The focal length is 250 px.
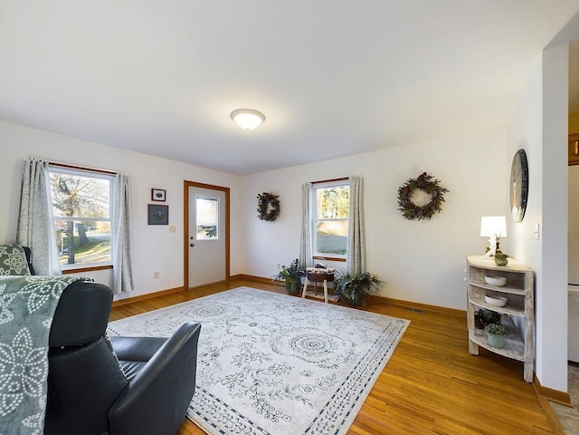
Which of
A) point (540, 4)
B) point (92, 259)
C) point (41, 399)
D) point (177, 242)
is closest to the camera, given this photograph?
point (41, 399)

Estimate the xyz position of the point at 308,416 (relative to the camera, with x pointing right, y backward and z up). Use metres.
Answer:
(0.12, -1.59, -1.25)

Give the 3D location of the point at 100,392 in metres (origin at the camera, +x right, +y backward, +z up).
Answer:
(-0.73, -0.98, -0.68)

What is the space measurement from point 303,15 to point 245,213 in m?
4.65

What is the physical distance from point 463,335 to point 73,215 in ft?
16.7

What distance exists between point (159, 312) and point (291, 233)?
261cm

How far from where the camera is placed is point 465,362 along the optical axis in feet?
7.33

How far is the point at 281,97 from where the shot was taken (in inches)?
92.8

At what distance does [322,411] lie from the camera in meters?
1.63

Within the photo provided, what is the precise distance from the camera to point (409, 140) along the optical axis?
355cm

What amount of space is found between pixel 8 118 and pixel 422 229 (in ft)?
17.3

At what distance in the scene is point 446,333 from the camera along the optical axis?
2.80 m

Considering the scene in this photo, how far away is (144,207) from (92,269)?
114 cm

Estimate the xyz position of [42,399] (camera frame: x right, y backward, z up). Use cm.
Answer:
(-85, -87, -62)

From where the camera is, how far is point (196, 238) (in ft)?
16.5

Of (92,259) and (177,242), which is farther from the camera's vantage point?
(177,242)

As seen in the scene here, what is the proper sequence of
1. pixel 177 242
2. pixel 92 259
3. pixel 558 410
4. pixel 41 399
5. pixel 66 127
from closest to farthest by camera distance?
1. pixel 41 399
2. pixel 558 410
3. pixel 66 127
4. pixel 92 259
5. pixel 177 242

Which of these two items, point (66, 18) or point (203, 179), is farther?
point (203, 179)

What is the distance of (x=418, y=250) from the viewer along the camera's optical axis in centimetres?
368

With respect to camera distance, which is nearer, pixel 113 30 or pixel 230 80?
pixel 113 30

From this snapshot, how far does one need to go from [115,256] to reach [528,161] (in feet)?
16.4

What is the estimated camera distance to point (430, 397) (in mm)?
1780
